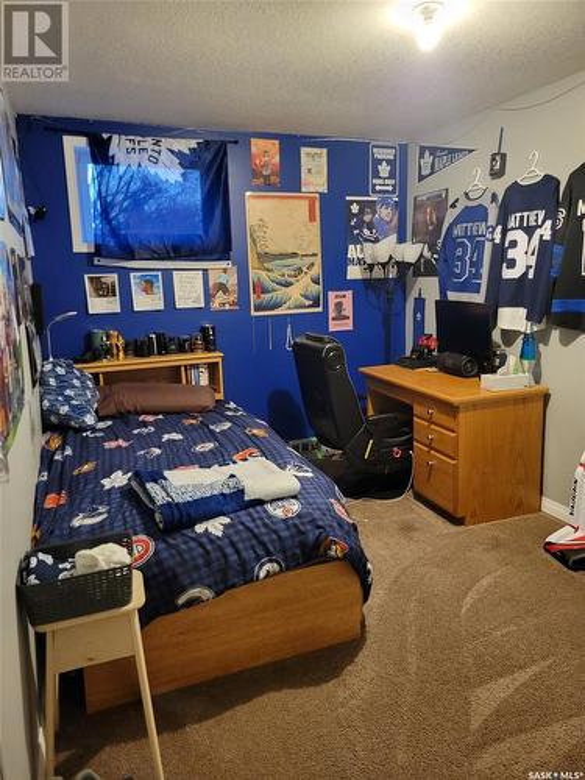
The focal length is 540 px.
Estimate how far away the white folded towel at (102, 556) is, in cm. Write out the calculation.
Opposite edges: (74, 564), (130, 555)
True span ≈ 15.7 cm
Span in the image = √((130 − 74)² + (564 − 555)²) = 57 px
Depth = focal length × true span / span in the image = 540 × 15.7 / 57 = 148.7 cm
